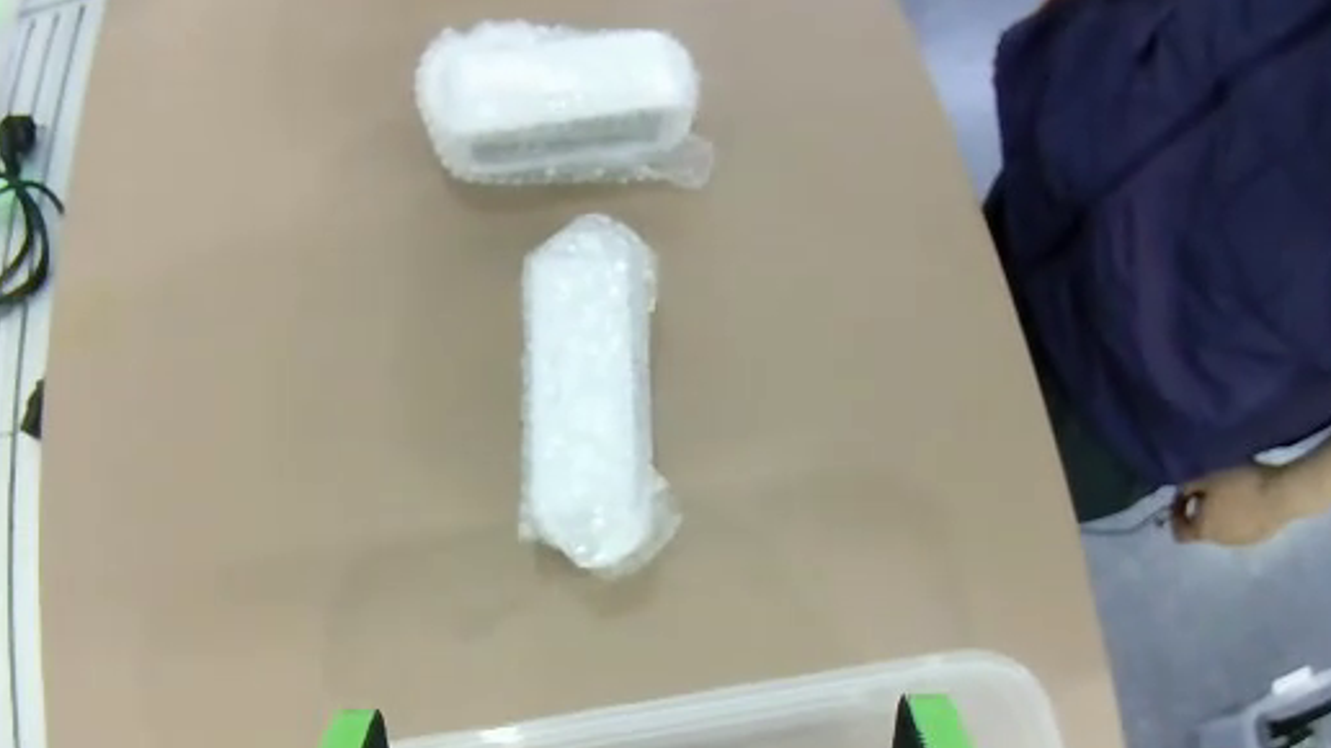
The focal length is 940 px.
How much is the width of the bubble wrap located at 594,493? 2 in
